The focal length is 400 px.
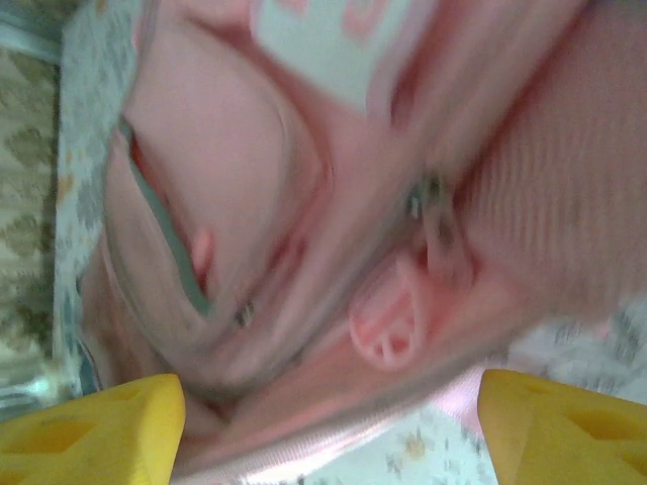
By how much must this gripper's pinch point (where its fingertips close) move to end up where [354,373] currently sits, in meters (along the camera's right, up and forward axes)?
(0.009, -0.011, 0.048)

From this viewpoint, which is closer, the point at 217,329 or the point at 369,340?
the point at 369,340

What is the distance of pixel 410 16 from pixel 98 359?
24.5 centimetres

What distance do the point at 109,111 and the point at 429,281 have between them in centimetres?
47.7

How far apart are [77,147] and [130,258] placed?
0.391 m

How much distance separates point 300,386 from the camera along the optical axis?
0.154 m

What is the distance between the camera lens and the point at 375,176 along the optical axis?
0.141 meters

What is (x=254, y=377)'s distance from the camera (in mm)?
175

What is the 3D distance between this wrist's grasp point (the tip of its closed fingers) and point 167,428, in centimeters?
3.7

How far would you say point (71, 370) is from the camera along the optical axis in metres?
0.474

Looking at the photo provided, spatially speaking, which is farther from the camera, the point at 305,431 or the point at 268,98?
the point at 268,98

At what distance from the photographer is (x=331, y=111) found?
15.9 centimetres

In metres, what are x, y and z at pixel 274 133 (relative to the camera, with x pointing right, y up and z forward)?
(-0.023, 0.047, 0.172)

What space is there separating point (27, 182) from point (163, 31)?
49.9 centimetres

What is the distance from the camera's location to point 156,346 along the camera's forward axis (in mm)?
218

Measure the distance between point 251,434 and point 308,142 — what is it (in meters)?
0.118

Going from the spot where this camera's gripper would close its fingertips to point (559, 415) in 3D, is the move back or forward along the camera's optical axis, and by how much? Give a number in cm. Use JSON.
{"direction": "back", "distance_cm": 2.5}

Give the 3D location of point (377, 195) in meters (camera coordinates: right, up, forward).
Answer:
(0.018, 0.016, 0.138)

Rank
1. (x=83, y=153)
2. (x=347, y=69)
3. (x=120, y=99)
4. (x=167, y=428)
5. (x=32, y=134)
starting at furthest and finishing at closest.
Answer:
(x=32, y=134)
(x=83, y=153)
(x=120, y=99)
(x=347, y=69)
(x=167, y=428)

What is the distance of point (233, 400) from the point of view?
185 mm

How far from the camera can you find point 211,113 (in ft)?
0.679

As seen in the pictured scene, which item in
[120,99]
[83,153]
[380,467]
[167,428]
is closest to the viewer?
[167,428]

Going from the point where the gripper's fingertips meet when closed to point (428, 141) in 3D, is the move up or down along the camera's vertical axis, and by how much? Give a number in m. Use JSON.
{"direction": "up", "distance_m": 0.069}

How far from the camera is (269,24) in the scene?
183 mm

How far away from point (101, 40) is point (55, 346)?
0.401 metres

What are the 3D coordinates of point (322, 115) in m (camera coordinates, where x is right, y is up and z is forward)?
(-0.001, 0.052, 0.162)

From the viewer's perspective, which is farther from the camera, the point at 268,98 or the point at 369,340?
the point at 268,98
